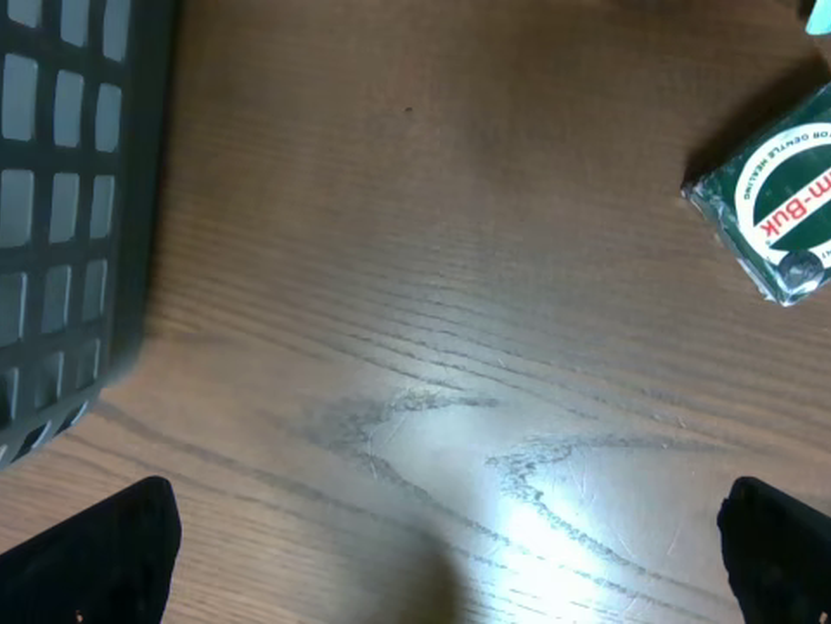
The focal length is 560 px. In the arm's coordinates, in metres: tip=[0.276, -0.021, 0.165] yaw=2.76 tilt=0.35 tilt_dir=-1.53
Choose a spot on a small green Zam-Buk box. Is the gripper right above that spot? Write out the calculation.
Small green Zam-Buk box: at (814, 193)
Going straight down, the gripper lands at: (496, 332)
Offset right in the image ≈ 0.122 m
Offset up in the image ≈ 0.065 m
Image right, in the arm's axes = (cos(yaw), sin(yaw)) = (cos(2.76), sin(2.76)) = (-0.928, 0.372)
Image up, in the arm's axes = (-sin(yaw), cos(yaw)) = (-0.372, -0.928)
Move = offset right × image right + offset up × image up = 0.122 × (-0.928, 0.372) + 0.065 × (-0.372, -0.928) = (-0.137, -0.015) m
New position = tip + move = (0.276, -0.021) + (-0.137, -0.015) = (0.139, -0.036) m
Length of the move = √((-0.137)² + (-0.015)²) = 0.138 m
Lined up (within 0.02 m)? 0.138 ≥ 0.02, so no
